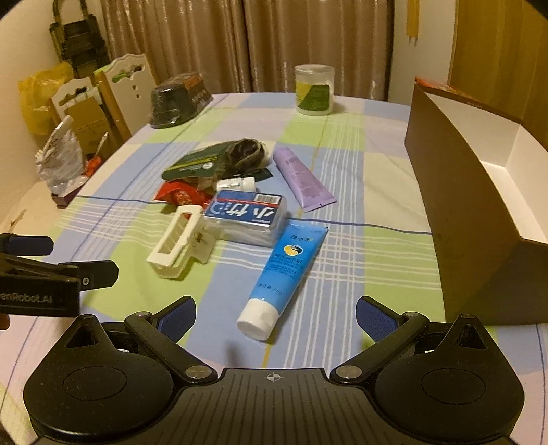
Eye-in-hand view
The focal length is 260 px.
Kindly provide the distance between the purple tube near (303, 178) and the small white bottle near (236, 185). Answer in centimeters. Answer: ~8.4 centimetres
Give me the width of the purple tube near (303, 178), please. Answer in centimeters. Answer: ~3.6 centimetres
How do the blue tube near (284, 270) and the blue tissue pack compare, which is closer to the camera? Answer: the blue tube
